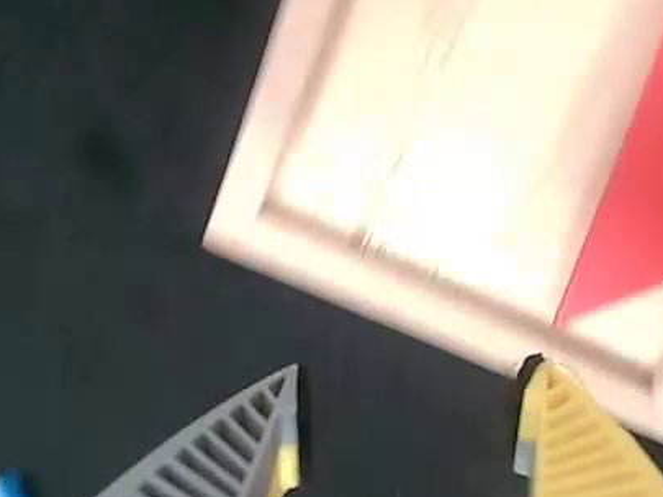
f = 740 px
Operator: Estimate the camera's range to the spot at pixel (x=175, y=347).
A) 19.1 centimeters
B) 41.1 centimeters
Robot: A
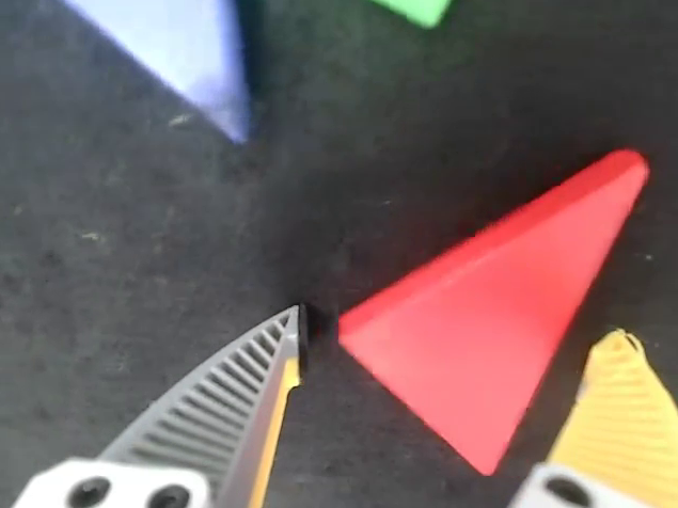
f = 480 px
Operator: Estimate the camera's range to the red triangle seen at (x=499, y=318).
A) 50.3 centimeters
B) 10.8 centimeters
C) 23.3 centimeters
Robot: B
